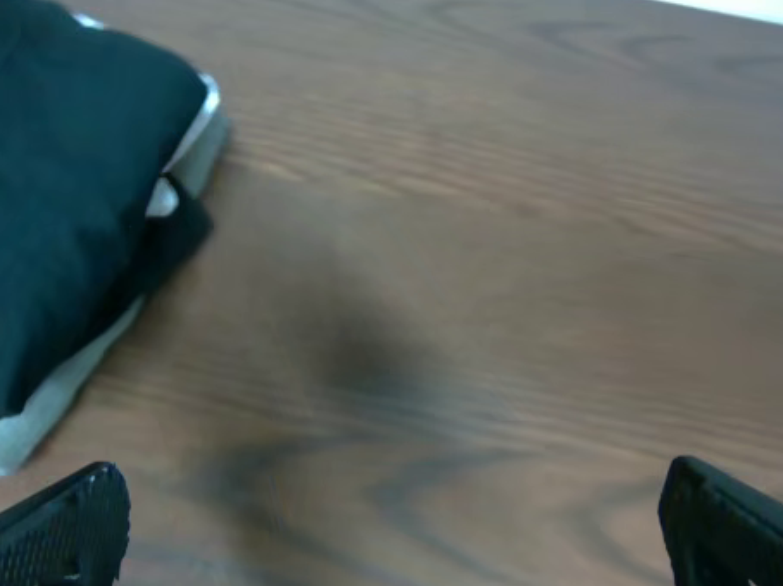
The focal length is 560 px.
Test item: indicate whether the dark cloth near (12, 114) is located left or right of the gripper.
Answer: The dark cloth is positioned to the gripper's left.
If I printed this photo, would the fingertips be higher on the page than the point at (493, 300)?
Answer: No.
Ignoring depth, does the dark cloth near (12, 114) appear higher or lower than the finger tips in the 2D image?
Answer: In the 2D image, the dark cloth near (12, 114) appears higher than the finger tips.
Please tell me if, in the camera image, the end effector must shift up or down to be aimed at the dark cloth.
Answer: Judging by the wrist camera, the tool tip reaches alignment with the dark cloth by moving up.
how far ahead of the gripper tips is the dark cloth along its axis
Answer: To be level with the dark cloth, the gripper must still advance 181 mm.
